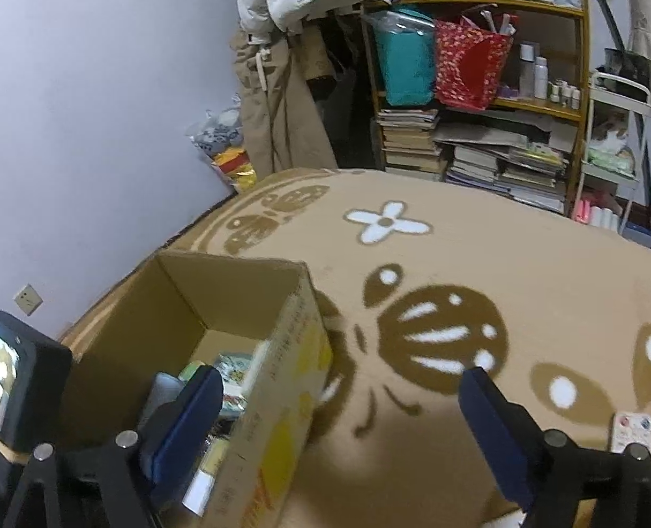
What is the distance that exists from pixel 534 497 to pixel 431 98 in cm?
104.8

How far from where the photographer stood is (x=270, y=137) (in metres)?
1.08

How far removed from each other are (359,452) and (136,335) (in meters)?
0.20

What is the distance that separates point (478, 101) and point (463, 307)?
29.43 inches

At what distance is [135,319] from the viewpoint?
23.2 centimetres

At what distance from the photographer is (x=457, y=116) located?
0.96 meters

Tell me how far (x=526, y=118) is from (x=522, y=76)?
0.444 feet

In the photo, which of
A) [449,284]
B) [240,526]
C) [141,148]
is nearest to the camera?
[240,526]

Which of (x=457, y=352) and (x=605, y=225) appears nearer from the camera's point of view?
(x=457, y=352)

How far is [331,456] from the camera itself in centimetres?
21.2

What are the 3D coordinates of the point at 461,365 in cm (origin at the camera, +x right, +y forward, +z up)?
(11.0, 24.3, -8.1)

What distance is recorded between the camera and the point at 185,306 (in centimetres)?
28.7

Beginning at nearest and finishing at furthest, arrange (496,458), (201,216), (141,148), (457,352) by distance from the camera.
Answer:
(496,458) < (457,352) < (141,148) < (201,216)

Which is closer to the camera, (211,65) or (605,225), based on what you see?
(605,225)

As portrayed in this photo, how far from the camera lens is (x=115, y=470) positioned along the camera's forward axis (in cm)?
5.5

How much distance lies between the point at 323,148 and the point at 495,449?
1.14 m

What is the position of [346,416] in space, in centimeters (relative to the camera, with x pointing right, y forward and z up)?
(1.5, 23.4, -11.7)

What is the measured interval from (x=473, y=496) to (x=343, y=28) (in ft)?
4.21

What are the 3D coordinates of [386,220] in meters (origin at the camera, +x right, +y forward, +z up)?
(0.076, 0.408, 0.055)

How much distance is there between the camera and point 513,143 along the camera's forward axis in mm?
861

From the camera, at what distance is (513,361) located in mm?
232

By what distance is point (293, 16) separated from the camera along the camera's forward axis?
654 mm

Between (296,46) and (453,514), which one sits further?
(296,46)
